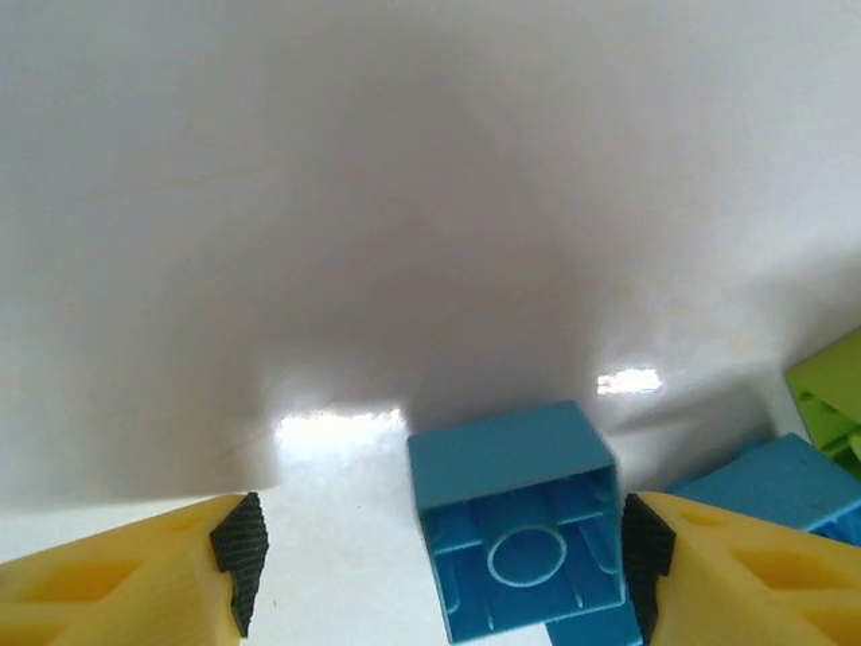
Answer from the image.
> If the lime green brick located at <826, 380> were spun around to face directly toward the blue brick located at <515, 491>, which side of the picture would it be facing, left or right?
left
> If this photo were mirrored left to right, would the lime green brick located at <826, 380> end up on the left half?
yes
> Suppose the image is a map with north at the top. Is the blue brick located at <515, 491> north of the lime green brick located at <826, 380>?
no
